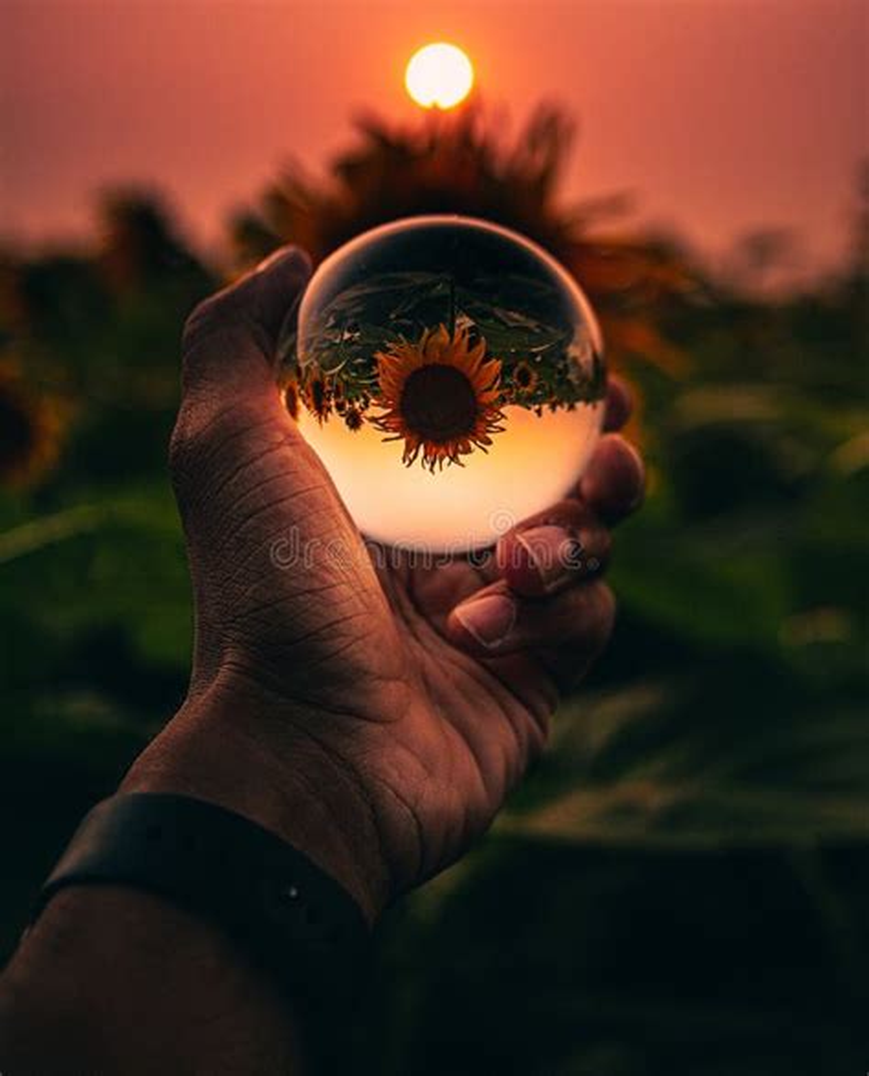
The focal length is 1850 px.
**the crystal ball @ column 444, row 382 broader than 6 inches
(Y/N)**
N

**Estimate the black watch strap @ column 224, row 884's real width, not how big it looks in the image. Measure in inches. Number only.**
0.9

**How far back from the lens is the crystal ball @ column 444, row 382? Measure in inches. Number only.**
17.1

